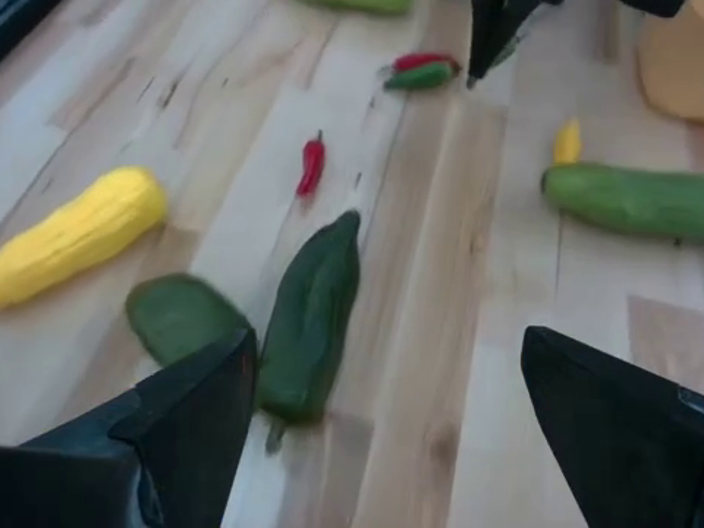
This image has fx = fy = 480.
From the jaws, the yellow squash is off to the left as seen in the photo.
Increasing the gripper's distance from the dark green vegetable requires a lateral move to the right.
